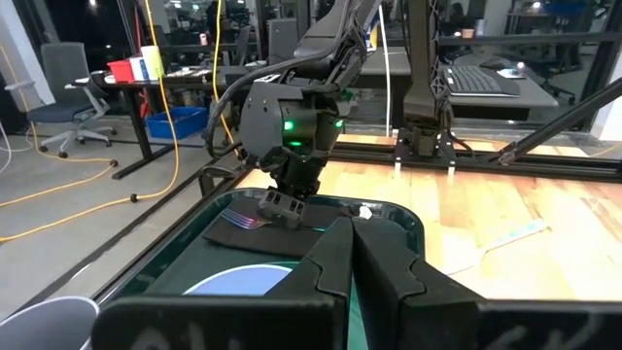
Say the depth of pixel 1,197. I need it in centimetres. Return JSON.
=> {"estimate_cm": 242.0}
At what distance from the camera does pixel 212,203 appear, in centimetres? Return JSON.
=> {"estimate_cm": 53.6}
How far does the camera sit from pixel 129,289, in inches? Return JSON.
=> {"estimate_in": 15.0}
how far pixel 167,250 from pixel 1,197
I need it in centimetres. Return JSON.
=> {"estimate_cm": 297.9}
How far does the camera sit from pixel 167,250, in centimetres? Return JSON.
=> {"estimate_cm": 43.8}
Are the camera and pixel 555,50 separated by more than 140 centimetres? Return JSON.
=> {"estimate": true}
